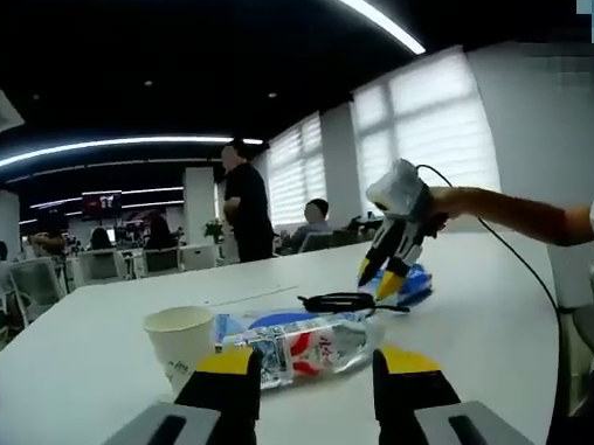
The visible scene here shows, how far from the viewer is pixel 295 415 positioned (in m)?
0.17

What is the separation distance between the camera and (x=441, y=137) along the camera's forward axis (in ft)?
6.85

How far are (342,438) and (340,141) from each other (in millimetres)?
3467

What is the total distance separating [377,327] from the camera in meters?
0.25

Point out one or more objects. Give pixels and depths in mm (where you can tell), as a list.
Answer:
- small blue packet (412, 283): 410 mm
- clear plastic bottle (301, 350)
- coiled black cable (338, 303)
- paper cup (179, 341): 177 mm

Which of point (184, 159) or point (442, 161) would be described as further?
point (184, 159)

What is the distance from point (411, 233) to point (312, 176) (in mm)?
3604

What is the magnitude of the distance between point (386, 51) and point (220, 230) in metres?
3.39

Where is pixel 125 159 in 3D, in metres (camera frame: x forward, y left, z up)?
(4.265, 3.713, 1.385)

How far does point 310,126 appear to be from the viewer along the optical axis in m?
3.86

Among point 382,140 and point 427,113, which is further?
point 382,140

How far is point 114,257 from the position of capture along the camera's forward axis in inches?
83.27

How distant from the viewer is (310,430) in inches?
5.65

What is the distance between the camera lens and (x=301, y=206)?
416.4cm

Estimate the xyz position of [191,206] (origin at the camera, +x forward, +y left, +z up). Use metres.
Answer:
(5.218, 2.389, 0.384)

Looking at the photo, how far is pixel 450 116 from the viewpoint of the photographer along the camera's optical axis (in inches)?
77.32

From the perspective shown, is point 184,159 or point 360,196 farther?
point 184,159

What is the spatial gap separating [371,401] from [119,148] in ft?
18.12
